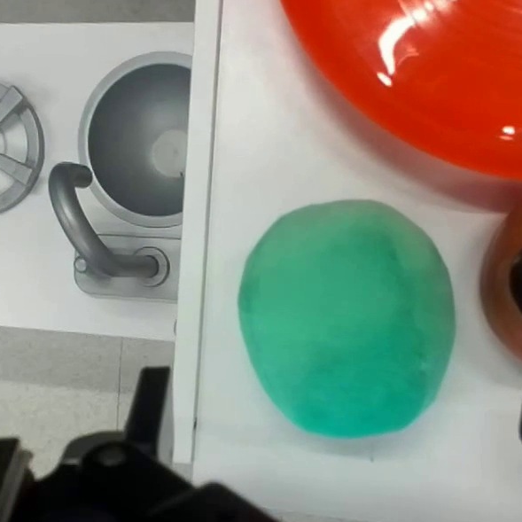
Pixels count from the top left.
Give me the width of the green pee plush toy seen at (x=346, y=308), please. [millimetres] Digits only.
59
